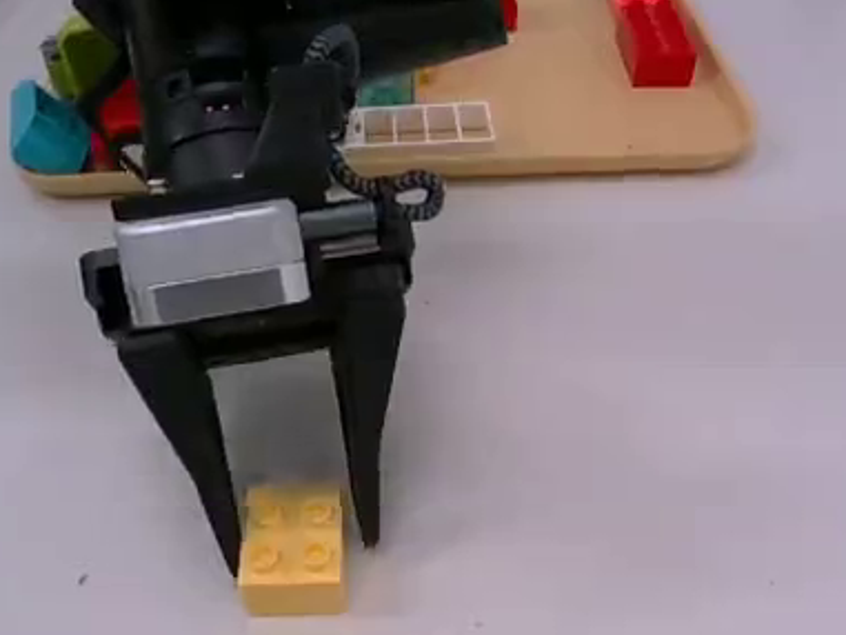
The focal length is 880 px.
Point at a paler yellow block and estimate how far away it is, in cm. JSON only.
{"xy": [294, 540], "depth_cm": 27.5}
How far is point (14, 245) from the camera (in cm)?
41.6
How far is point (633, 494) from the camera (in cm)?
30.4
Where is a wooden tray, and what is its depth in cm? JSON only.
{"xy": [569, 114], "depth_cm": 46.7}
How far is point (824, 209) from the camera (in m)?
0.407
